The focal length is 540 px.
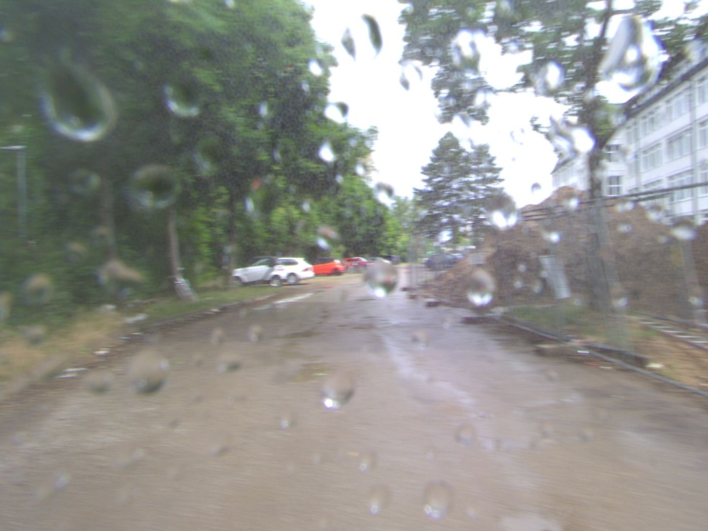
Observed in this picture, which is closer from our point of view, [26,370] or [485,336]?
[26,370]

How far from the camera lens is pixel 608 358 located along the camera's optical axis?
662 cm

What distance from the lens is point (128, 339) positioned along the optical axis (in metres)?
10.0

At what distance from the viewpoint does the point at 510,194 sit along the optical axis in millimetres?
65286

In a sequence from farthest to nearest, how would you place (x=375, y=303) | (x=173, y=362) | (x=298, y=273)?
(x=298, y=273)
(x=375, y=303)
(x=173, y=362)

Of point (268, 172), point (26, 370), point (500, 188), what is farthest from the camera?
point (500, 188)

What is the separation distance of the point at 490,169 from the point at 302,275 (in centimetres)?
4400

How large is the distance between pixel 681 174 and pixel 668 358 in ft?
175

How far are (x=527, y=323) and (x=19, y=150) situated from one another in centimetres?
1511

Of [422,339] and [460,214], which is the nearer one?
[422,339]

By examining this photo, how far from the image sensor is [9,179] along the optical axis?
18510 mm

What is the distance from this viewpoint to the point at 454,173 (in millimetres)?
68024

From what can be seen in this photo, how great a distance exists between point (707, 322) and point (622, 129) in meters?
3.39

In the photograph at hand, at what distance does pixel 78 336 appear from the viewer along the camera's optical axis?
885cm

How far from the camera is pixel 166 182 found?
15.7m

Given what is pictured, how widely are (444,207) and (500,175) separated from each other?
8.31m

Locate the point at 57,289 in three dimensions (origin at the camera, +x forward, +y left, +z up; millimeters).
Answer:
(10291, 5191, -408)

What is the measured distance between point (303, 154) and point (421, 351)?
13299 mm

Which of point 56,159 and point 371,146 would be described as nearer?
point 56,159

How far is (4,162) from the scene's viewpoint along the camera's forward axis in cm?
1918

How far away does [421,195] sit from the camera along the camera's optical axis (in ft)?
242

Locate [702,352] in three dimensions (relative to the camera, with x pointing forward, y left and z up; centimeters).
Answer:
(628, -437, -105)

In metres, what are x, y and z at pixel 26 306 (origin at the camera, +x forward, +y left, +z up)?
(9.17, 5.07, -0.61)
